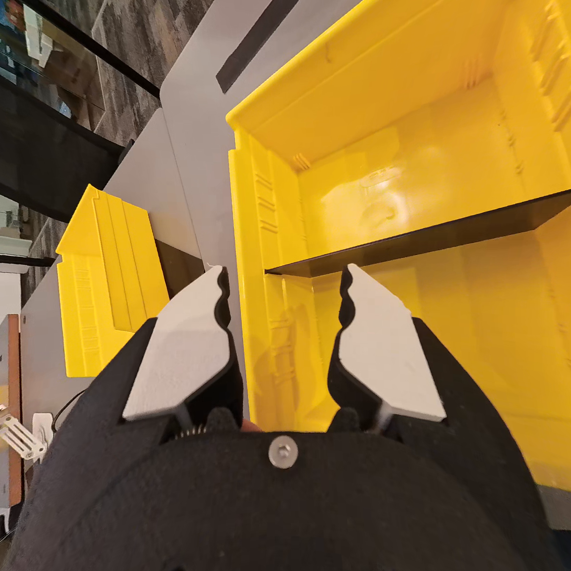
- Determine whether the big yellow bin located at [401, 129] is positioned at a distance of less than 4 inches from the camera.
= No
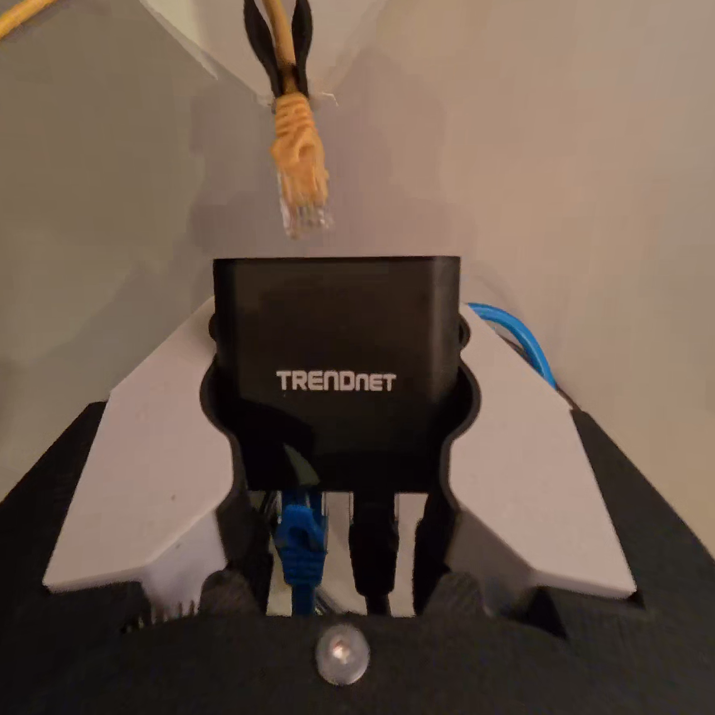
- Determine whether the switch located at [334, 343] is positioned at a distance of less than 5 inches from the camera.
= Yes
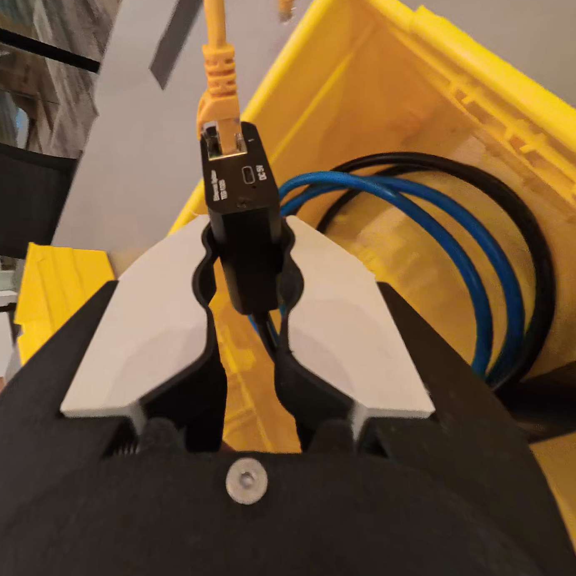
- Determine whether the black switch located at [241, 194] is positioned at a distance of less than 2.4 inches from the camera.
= No
